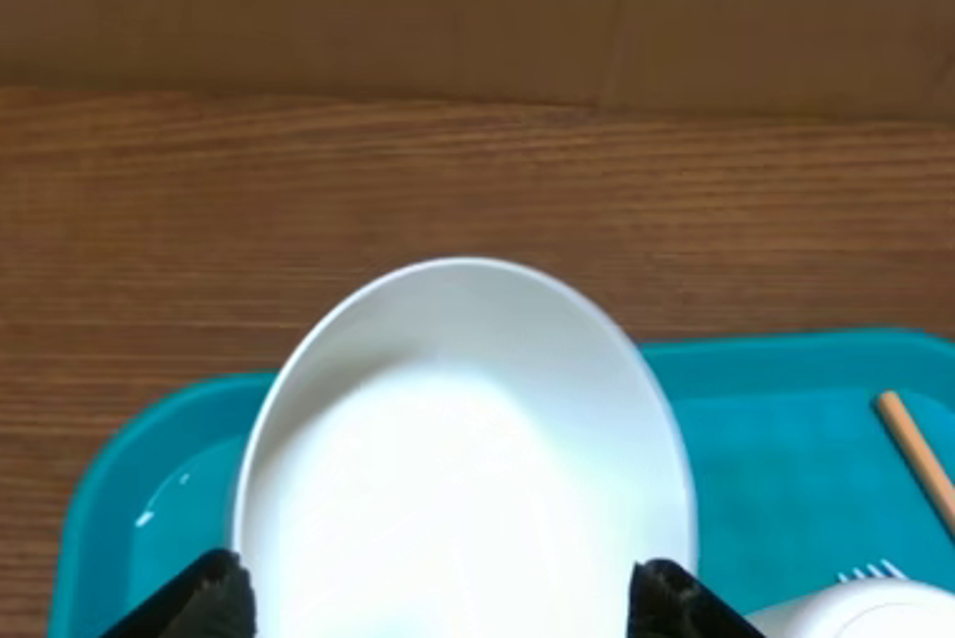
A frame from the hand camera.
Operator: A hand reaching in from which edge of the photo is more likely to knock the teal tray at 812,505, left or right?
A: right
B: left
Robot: A
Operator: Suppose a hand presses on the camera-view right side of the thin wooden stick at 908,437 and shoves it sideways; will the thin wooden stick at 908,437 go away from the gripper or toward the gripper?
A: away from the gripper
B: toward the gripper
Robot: B
